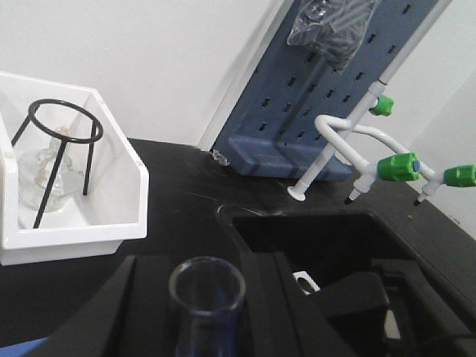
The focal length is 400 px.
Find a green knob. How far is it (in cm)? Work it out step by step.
Pixel: (398, 167)
Opposite edges: (398, 154), (398, 180)
Size in pixels = 180 - 154 = 26 px
True size: about 3.9 cm
Distance from the camera = focal length * true size / size in pixels = 400 * 3.9 / 26 = 60.0 cm
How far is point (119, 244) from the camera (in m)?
0.49
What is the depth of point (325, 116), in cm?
74.4
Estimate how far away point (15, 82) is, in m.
0.51
